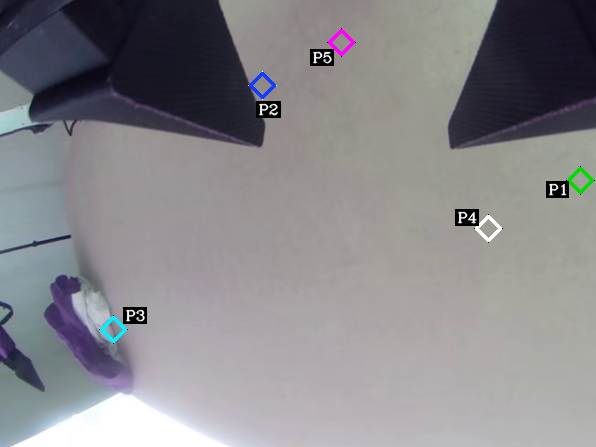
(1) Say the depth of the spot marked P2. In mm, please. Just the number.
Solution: 275
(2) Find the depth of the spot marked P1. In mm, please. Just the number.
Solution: 147
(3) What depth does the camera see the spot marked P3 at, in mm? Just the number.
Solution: 607
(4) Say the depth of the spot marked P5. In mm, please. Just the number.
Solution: 226
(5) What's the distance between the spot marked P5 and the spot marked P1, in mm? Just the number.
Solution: 212
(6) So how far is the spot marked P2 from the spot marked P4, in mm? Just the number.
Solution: 229
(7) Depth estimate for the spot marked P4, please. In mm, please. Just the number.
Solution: 190
